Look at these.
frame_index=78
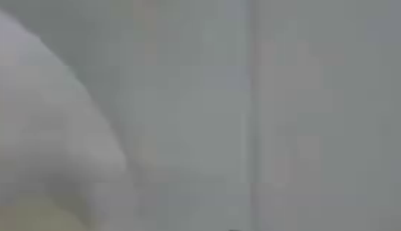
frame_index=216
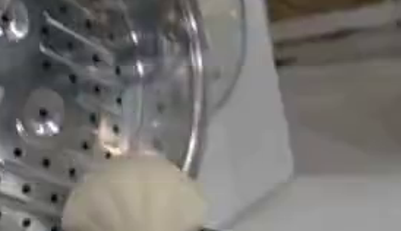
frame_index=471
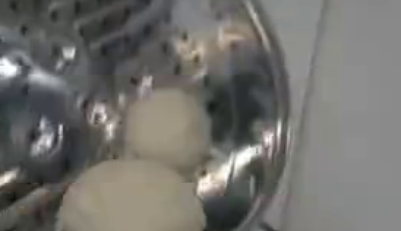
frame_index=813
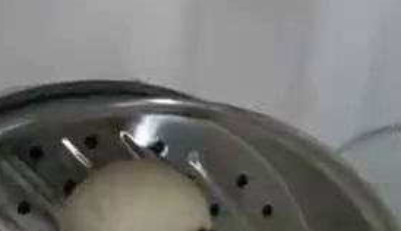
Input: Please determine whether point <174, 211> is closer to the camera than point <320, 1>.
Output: Yes.
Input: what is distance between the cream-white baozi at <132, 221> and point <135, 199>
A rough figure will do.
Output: Approx. 10 millimetres.
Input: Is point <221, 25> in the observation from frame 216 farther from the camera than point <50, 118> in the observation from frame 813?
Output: Yes.
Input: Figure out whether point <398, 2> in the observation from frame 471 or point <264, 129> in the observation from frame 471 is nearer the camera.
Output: Point <264, 129> in the observation from frame 471.
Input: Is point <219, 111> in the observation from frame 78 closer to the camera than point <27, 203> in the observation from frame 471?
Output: No.
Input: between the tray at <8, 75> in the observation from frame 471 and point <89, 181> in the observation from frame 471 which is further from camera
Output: The tray at <8, 75> in the observation from frame 471.
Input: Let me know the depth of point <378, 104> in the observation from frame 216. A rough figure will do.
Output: Approx. 1166 millimetres.
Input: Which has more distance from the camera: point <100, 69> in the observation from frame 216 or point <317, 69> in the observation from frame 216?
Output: Point <317, 69> in the observation from frame 216.
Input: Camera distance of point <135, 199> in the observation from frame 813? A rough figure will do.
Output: Approx. 201 millimetres.
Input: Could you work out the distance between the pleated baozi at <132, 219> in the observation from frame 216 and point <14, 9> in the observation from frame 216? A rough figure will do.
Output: Approx. 203 millimetres.
